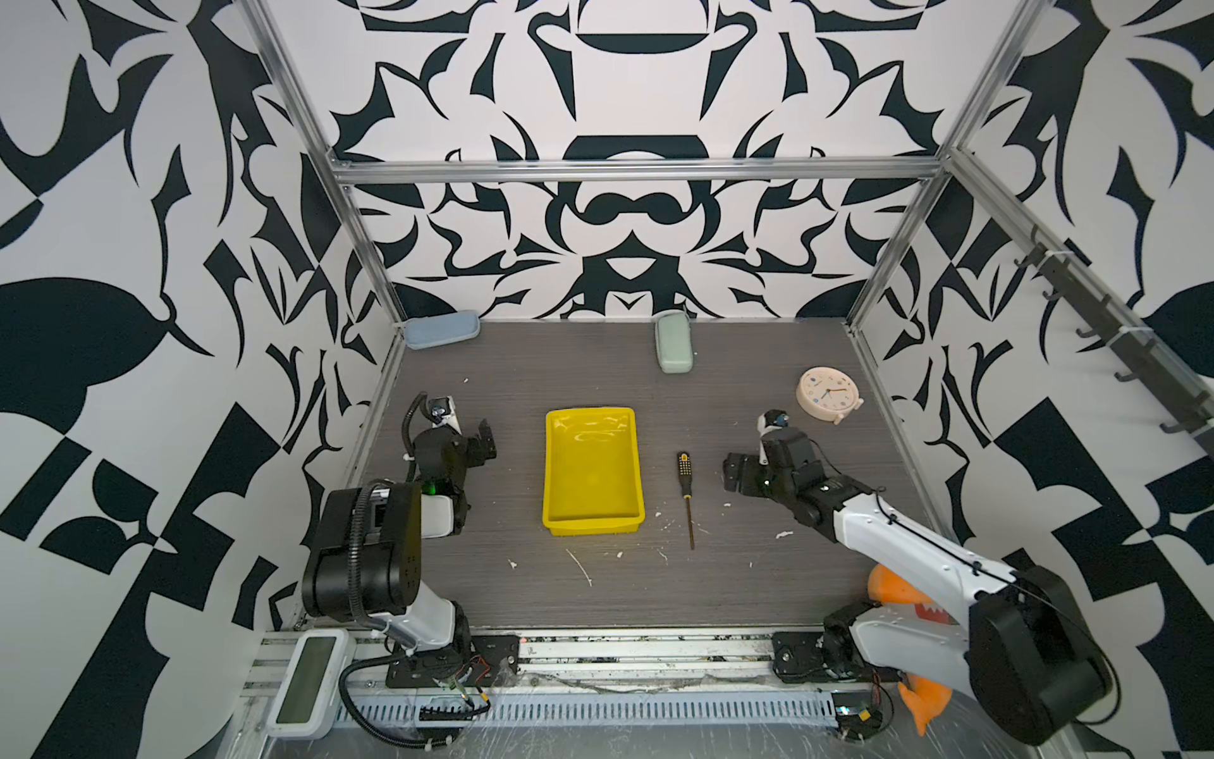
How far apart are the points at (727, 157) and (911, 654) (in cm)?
86.4
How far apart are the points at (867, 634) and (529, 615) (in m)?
0.506
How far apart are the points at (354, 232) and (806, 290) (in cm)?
106.6
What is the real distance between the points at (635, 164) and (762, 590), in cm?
83.2
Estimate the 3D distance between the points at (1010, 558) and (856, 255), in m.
0.682
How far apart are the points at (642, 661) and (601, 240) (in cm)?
83.8
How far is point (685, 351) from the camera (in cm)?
113.3
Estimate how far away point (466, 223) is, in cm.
106.4
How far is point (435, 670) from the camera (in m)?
0.686
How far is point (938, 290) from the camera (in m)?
0.974
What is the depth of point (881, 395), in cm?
114.5
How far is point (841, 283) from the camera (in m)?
1.200
